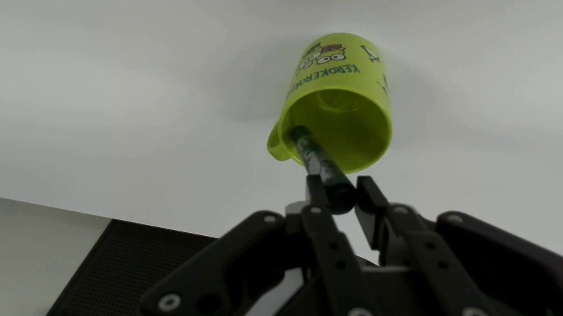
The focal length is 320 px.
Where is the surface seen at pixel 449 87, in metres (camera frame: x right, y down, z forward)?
(0.156, -0.068, 0.303)

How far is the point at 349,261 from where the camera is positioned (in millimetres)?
91

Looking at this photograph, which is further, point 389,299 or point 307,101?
point 307,101

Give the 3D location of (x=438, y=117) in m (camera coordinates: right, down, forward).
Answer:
(0.157, -0.043, 0.327)

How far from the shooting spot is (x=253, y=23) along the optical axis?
291 millimetres

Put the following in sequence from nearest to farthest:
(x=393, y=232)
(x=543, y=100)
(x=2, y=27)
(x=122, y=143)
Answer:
1. (x=393, y=232)
2. (x=543, y=100)
3. (x=2, y=27)
4. (x=122, y=143)

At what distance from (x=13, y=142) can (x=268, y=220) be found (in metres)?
0.532

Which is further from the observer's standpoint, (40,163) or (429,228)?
(40,163)

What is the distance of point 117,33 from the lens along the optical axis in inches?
12.65

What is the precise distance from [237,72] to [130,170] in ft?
0.825

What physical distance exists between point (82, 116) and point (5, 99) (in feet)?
0.337

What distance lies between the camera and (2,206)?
110.4 centimetres

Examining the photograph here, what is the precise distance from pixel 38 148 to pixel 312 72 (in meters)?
0.449

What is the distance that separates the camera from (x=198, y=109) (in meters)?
0.371

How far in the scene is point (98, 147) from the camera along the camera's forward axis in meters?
0.448

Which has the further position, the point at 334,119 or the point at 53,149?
the point at 53,149

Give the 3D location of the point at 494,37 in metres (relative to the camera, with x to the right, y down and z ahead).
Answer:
(0.174, -0.101, 0.266)

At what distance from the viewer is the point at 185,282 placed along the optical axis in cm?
8.8

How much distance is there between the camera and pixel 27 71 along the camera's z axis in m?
0.376

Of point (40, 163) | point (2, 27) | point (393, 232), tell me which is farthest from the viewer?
point (40, 163)

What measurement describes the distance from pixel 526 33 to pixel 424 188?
196 mm

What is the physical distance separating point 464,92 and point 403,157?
95 millimetres

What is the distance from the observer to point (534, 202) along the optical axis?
0.381 meters
